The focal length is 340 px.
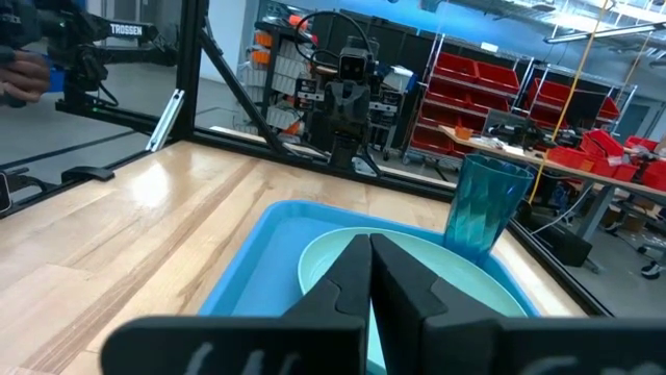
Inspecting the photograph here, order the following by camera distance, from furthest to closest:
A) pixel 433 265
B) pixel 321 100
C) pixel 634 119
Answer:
pixel 634 119
pixel 321 100
pixel 433 265

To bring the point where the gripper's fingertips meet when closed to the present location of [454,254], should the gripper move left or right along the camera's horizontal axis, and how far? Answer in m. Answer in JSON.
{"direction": "right", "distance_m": 0.143}

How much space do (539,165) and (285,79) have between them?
6.267 ft

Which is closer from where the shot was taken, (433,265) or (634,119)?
(433,265)

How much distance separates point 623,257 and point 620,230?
74.4 cm

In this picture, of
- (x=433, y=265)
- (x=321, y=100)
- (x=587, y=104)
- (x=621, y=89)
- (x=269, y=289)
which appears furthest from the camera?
(x=621, y=89)

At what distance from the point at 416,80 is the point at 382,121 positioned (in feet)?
10.975

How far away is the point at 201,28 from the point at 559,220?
10.753 feet

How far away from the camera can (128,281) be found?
0.313m

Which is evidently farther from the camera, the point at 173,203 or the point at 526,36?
the point at 526,36

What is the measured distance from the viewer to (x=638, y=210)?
338.4 centimetres

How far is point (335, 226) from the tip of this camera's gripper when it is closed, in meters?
0.404

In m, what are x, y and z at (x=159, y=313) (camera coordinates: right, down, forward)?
(-0.151, 0.107, 0.288)

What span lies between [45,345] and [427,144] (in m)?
3.780

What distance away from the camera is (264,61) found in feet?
8.431

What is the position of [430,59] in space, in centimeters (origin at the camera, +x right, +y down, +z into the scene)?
(102.3, -138.0, 358.6)

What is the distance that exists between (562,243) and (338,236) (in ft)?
9.005

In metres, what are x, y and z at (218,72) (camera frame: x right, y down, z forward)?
(-0.243, -0.243, 0.698)

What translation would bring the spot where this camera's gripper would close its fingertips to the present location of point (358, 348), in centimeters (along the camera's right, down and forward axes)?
(-0.8, -0.1, -7.3)

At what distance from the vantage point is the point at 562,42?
4096 mm

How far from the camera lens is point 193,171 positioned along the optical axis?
1.930 ft

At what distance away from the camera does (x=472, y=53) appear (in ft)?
11.877

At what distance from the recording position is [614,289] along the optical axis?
2358 mm

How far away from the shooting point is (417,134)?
3737 millimetres

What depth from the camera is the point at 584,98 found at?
131.52 inches

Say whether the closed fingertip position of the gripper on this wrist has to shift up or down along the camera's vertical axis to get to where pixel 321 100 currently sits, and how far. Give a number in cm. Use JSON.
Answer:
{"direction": "up", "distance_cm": 16.7}

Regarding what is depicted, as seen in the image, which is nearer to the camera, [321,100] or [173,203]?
[173,203]
